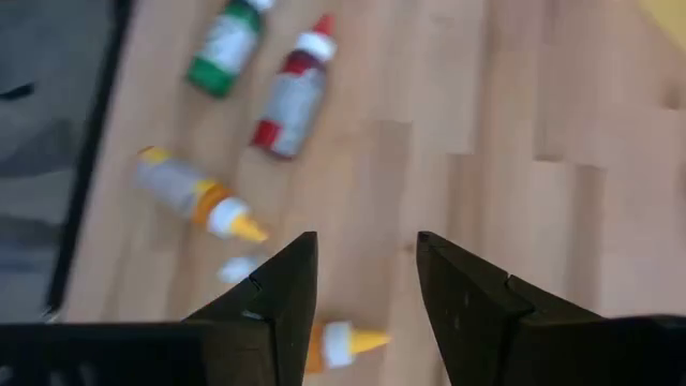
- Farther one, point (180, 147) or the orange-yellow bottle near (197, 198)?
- point (180, 147)
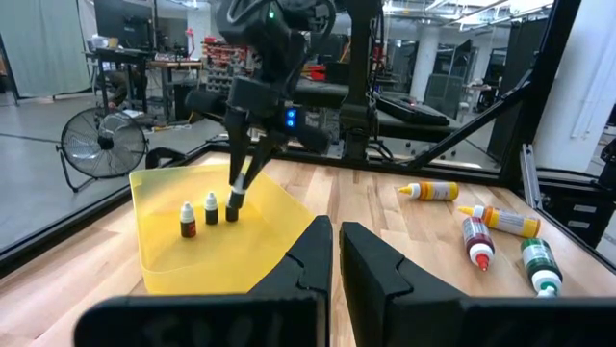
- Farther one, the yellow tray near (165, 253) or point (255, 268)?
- the yellow tray near (165, 253)
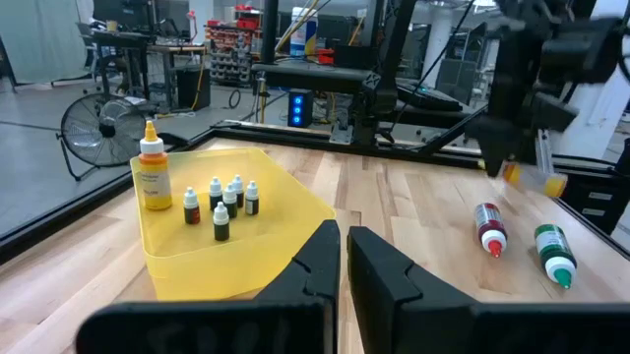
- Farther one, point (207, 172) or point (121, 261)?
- point (207, 172)
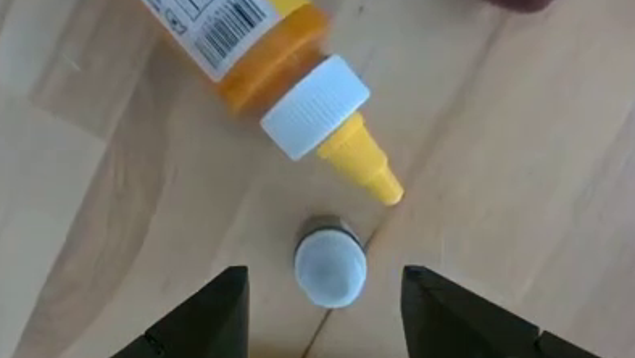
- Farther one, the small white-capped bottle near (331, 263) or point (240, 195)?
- point (240, 195)
